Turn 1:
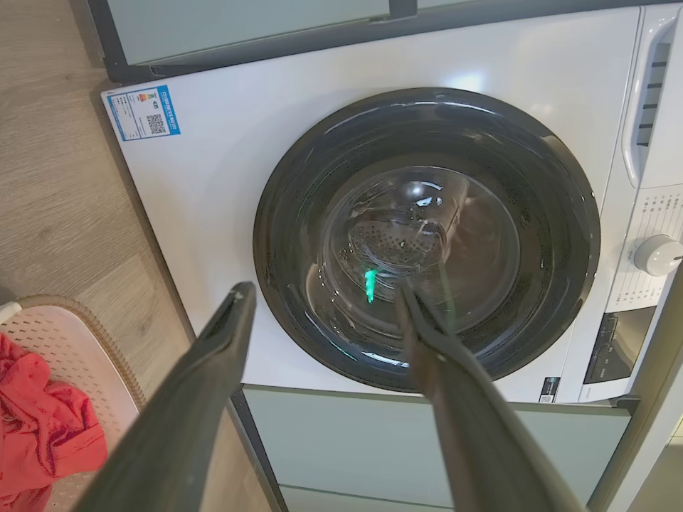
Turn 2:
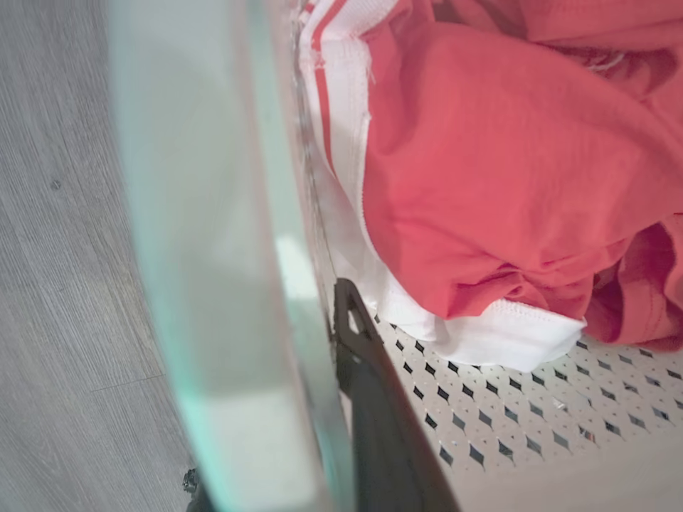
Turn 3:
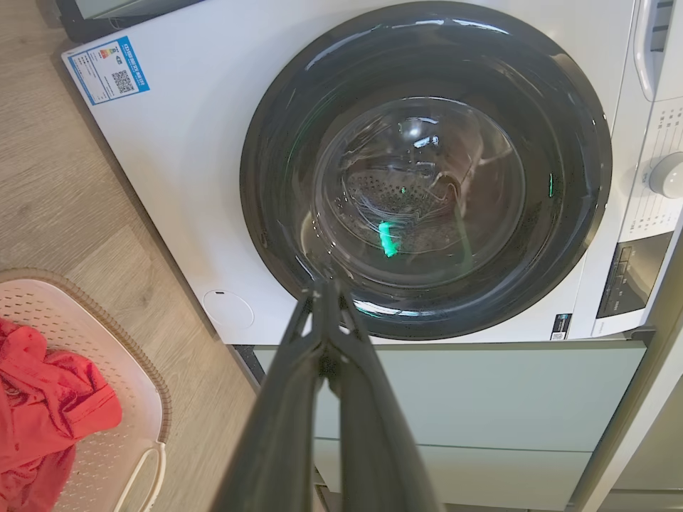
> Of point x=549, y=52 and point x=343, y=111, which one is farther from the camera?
Point x=343, y=111
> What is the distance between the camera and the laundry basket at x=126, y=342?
396 mm
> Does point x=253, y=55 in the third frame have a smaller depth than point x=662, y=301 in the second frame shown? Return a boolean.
False
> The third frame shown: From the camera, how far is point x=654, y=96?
375 mm
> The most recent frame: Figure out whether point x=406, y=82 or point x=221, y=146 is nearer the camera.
Point x=406, y=82
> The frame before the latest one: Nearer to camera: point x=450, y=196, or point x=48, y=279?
Point x=450, y=196
